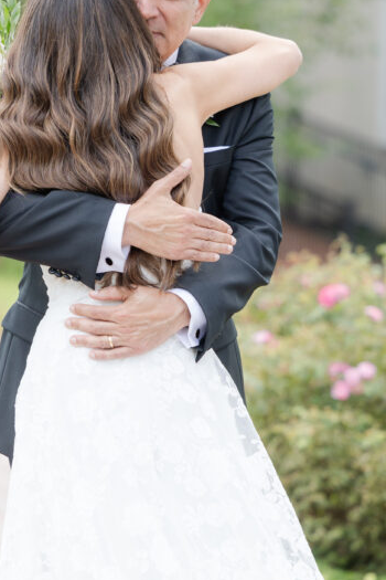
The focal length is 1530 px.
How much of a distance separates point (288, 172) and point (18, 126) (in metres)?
17.7

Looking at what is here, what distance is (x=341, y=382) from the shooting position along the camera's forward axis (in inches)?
262

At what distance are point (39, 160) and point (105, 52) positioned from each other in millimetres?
258

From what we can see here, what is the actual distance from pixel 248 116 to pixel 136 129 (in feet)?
1.51

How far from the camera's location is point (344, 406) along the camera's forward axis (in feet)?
22.6

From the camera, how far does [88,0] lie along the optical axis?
3.11 meters

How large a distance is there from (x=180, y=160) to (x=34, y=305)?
0.51m

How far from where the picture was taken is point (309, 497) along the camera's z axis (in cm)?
658

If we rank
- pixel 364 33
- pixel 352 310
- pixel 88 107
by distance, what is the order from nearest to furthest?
1. pixel 88 107
2. pixel 352 310
3. pixel 364 33

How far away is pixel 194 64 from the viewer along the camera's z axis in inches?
132

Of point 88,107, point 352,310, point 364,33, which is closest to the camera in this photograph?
point 88,107

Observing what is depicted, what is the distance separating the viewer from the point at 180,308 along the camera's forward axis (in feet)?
10.7

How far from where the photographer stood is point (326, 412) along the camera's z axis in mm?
6674

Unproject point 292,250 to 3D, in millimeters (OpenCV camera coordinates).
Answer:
(1220, -486, 18790)

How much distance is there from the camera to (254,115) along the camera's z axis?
350 centimetres

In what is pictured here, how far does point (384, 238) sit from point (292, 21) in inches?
114

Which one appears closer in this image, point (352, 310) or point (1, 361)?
point (1, 361)

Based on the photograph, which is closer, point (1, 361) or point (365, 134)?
point (1, 361)

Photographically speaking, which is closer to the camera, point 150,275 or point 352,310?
point 150,275

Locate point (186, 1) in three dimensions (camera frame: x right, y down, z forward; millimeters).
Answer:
(-14, -641, 3409)

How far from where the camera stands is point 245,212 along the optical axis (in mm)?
3487

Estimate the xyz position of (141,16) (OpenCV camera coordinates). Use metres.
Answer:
(-0.11, -0.57, 3.21)

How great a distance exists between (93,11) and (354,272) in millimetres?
4569
